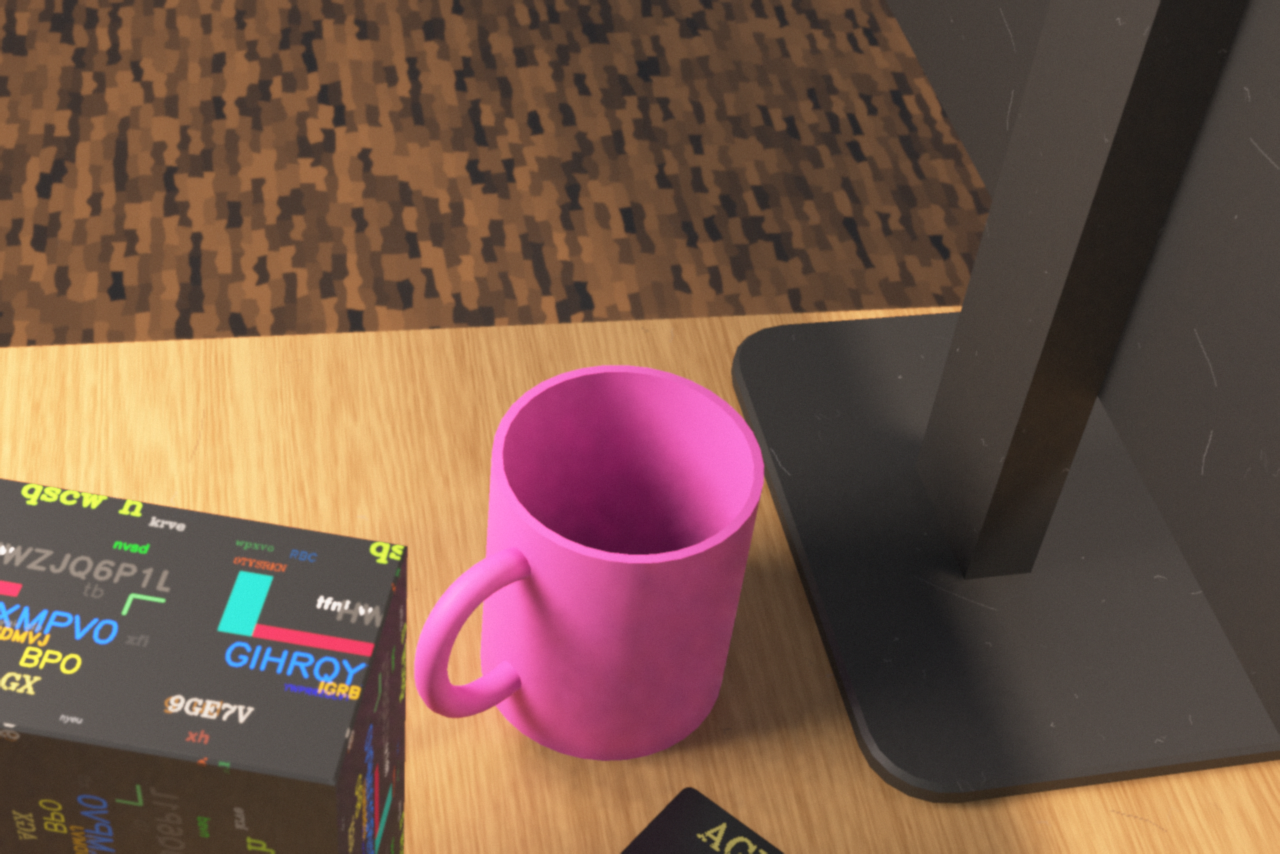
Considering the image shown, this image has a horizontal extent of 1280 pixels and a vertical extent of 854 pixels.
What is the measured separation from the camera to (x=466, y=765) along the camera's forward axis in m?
0.591

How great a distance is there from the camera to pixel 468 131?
231.1cm

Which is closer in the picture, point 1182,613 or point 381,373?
point 1182,613

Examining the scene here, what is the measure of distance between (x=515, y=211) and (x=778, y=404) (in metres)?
1.538

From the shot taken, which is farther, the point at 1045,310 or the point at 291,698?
the point at 1045,310

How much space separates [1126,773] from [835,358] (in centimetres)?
20.1

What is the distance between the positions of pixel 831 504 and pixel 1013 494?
0.242 feet

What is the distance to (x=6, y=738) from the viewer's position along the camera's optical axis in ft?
1.258

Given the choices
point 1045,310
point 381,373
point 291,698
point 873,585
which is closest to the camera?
point 291,698

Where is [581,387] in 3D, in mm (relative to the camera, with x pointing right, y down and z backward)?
(-18, -12, -584)

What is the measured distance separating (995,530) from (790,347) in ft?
0.426

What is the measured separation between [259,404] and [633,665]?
0.207 meters

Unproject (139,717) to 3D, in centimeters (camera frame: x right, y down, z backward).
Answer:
(-10.3, 6.0, -38.5)

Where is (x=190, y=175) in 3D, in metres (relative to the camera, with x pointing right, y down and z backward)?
(-0.528, -0.295, -2.200)

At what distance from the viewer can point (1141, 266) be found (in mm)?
558

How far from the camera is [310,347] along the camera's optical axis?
71.7cm

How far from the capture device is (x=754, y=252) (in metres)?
2.200

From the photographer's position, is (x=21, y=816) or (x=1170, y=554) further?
(x=1170, y=554)

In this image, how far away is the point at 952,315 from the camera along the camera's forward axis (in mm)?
751

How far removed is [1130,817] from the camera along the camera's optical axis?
0.601 metres

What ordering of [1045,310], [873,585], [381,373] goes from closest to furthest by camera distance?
[1045,310] → [873,585] → [381,373]

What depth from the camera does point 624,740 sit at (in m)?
0.590

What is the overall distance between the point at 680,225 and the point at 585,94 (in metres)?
0.276
